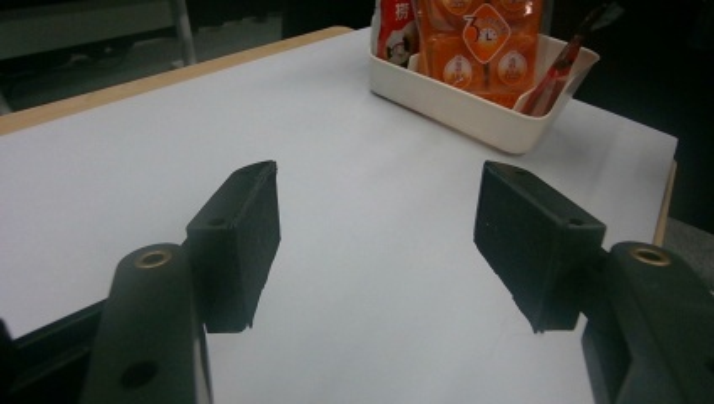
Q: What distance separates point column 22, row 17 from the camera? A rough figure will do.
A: It's roughly 1276 millimetres from the lens.
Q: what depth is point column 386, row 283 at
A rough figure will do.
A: Approximately 261 millimetres.
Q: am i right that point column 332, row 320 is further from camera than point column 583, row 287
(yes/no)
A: Yes.
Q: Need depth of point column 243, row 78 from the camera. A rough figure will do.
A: Roughly 468 millimetres from the viewpoint.
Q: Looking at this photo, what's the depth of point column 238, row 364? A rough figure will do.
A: 208 millimetres from the camera.
